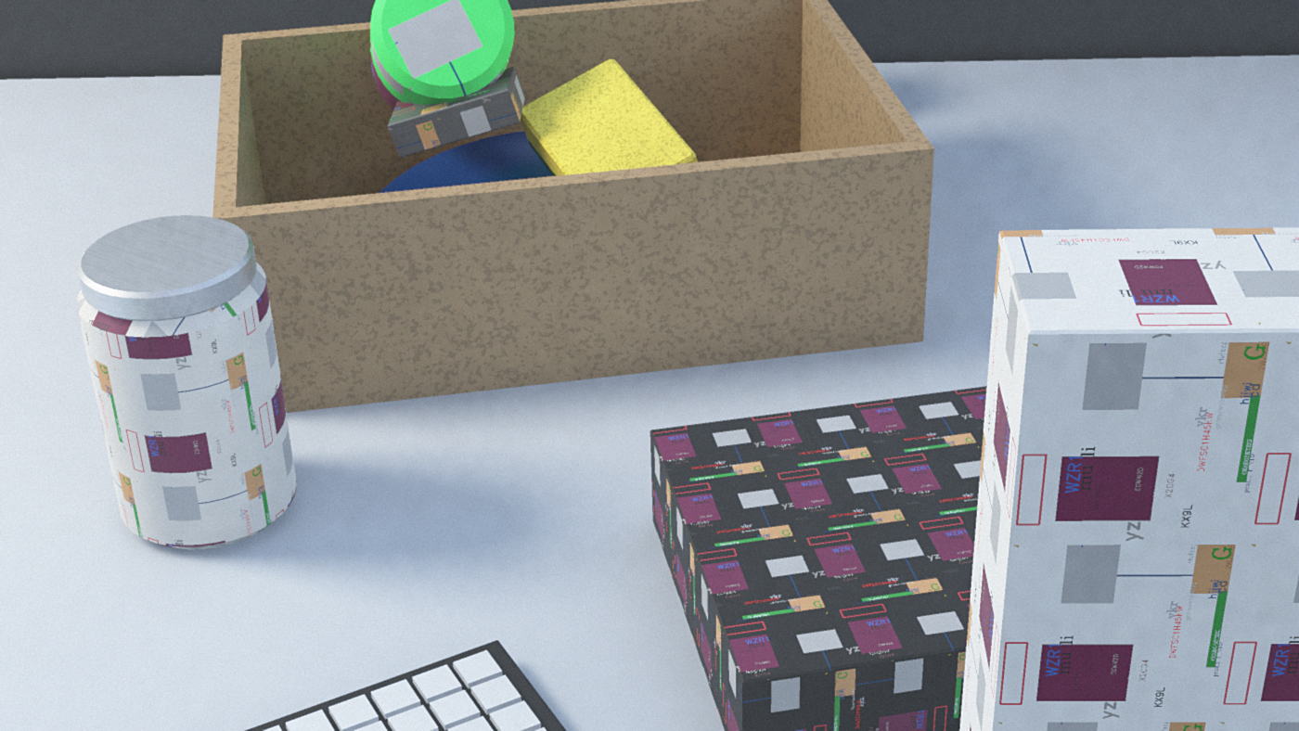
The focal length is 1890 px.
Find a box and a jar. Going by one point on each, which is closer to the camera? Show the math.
Box: pixel (456, 116), depth ~ 108.4 cm
Jar: pixel (186, 380), depth ~ 86.6 cm
Compare the depths: 86.6 < 108.4
Closer to the camera: jar
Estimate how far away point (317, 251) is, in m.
0.979
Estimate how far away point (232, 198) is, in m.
0.979
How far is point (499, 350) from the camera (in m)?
1.028
